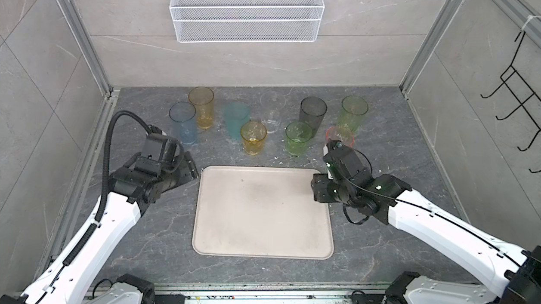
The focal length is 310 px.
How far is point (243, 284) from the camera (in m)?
0.810
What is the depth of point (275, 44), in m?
1.119
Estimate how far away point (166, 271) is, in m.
0.813
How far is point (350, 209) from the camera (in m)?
0.923
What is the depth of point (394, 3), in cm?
100.8
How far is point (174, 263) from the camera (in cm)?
82.4
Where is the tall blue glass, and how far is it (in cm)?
(185, 118), 95.5 cm
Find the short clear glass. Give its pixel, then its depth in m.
(271, 119), 1.101 m
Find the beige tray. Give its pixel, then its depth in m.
(245, 212), 0.937 m
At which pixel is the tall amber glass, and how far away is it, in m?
(204, 103), 1.026 m
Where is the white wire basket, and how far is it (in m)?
(203, 17), 0.963 m
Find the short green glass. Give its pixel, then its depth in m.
(297, 133), 1.066 m
